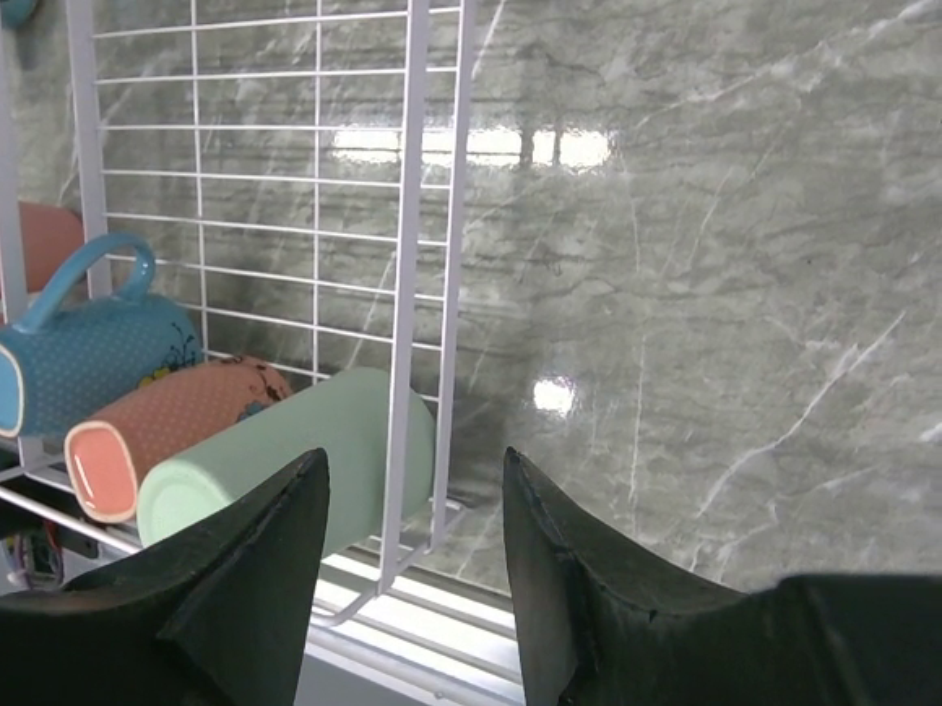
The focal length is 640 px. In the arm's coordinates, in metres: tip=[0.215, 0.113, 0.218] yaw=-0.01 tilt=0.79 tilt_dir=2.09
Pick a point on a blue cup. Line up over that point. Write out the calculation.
Blue cup: at (56, 365)
Going straight down, the gripper lands at: (611, 345)
Gap right in the image ≈ -0.251 m
Gap up in the image ≈ -0.009 m
Image right, in the arm's axes = (cos(yaw), sin(yaw)) = (cos(-0.01), sin(-0.01)) = (1.000, -0.010)
Image up, in the arm's axes = (-sin(yaw), cos(yaw)) = (0.010, 1.000)
Move = gap right * image right + gap up * image up = -0.251 * (1.000, -0.010) + (-0.009) * (0.010, 1.000) = (-0.251, -0.006) m
Target = tip + move = (0.215, 0.113) + (-0.251, -0.006) = (-0.036, 0.107) m
Distance to move = sqrt((-0.251)^2 + (-0.006)^2) = 0.251 m
Lined up before moving (within 0.02 m)? 0.251 >= 0.02, so no
